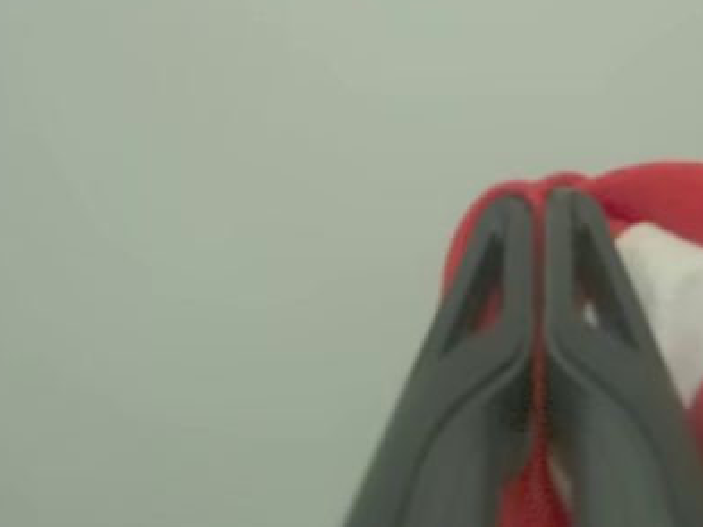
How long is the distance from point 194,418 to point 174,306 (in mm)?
112

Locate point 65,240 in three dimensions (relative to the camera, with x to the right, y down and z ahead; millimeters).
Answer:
(-250, -22, 838)

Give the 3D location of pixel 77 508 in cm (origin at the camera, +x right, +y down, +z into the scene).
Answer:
(-25.9, 23.5, 90.1)

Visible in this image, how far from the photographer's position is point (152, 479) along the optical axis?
2.921ft

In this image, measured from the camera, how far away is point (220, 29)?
0.78 meters

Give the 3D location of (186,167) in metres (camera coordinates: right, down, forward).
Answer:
(-0.141, -0.087, 0.812)

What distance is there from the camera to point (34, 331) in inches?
33.92

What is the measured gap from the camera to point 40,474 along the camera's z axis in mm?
895

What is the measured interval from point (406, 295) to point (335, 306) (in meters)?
0.07

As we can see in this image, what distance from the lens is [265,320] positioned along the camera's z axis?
33.21 inches

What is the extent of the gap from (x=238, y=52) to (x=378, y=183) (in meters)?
0.16

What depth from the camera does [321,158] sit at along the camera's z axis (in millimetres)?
801

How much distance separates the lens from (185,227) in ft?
2.71

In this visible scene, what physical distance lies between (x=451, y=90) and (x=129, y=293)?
34.7cm

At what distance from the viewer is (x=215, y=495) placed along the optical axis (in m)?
0.89

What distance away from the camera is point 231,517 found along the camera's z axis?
896mm

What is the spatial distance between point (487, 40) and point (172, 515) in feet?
1.79

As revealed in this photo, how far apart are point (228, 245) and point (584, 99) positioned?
0.35 meters
